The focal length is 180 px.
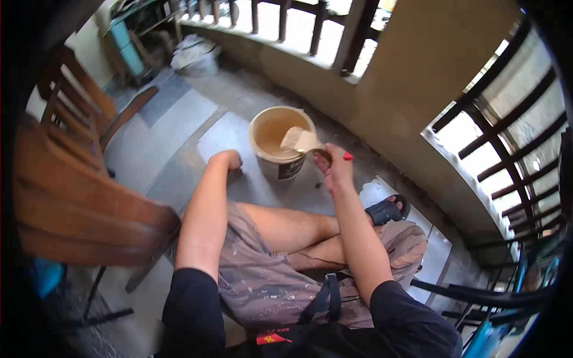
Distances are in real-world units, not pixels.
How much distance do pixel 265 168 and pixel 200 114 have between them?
0.393m

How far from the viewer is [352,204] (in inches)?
15.41

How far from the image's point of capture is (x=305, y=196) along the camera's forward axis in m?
0.622

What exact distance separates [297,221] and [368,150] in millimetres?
502

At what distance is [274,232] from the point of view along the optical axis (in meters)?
0.400

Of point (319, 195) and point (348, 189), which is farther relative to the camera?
point (319, 195)

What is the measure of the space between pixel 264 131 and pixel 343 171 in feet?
0.956

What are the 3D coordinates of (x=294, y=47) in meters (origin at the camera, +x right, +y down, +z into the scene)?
(0.003, -0.530, 0.633)

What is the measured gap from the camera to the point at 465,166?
1.628ft

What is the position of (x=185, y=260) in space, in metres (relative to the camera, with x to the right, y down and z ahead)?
(-0.170, 0.136, 0.229)

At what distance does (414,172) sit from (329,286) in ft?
1.911

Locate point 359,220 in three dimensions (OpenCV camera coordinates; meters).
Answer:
(0.145, 0.102, 0.378)

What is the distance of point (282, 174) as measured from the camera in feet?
1.884

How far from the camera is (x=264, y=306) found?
0.335m

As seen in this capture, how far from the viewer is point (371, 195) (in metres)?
0.651

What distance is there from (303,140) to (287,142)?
4.1 cm

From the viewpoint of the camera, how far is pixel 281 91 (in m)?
0.807

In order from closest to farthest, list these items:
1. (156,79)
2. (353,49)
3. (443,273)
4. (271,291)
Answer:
(271,291), (353,49), (443,273), (156,79)

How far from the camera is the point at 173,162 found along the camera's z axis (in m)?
0.617

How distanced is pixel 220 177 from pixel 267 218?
0.141 m

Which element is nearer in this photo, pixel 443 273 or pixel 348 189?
pixel 348 189

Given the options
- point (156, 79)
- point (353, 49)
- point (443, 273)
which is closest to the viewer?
point (353, 49)

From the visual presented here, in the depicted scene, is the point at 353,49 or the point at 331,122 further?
the point at 331,122
